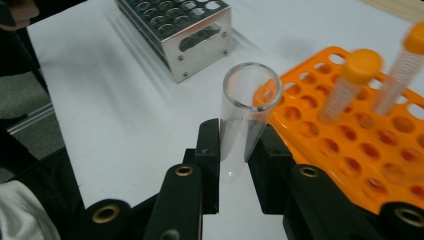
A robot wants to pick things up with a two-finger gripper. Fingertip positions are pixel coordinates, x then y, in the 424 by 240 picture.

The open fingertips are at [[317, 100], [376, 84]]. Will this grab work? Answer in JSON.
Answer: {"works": true}

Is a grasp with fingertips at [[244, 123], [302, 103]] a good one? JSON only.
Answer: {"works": false, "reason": "misses"}

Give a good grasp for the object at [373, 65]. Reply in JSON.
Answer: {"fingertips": [[316, 78], [378, 103]]}

